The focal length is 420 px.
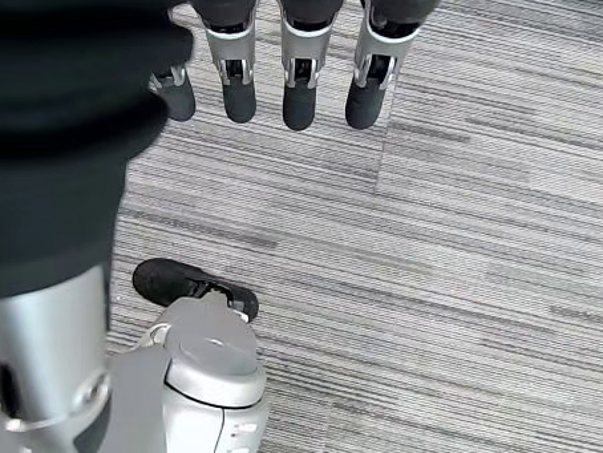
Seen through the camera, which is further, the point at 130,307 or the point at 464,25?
the point at 464,25

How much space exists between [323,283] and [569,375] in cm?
35.9

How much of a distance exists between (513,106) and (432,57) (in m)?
0.14

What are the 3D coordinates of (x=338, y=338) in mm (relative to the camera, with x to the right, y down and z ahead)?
(50, 156, 600)

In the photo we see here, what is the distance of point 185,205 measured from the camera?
621mm

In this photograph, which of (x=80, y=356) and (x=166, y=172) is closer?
(x=80, y=356)

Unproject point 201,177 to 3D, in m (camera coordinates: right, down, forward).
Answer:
(-0.154, -0.076, 0.628)

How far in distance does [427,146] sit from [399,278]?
20.3 centimetres

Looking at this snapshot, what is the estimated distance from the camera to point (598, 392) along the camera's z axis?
617 mm

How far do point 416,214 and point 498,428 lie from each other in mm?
309

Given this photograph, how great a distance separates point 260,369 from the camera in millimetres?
330

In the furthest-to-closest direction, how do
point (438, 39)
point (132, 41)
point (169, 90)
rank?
point (438, 39) > point (169, 90) > point (132, 41)

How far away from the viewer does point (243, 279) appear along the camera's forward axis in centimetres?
60.5

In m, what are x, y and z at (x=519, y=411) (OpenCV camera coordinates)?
(0.296, 0.251, 0.605)

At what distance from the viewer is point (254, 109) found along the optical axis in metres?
0.20

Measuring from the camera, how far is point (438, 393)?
0.60 meters

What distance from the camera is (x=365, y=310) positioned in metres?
0.61

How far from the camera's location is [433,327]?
61.1 centimetres

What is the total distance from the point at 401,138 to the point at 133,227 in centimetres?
42.8

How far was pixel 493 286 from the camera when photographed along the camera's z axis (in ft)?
2.05

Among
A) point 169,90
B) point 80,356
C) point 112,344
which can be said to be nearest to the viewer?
point 80,356

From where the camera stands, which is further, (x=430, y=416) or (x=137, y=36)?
(x=430, y=416)

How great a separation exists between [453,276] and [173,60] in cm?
61.7
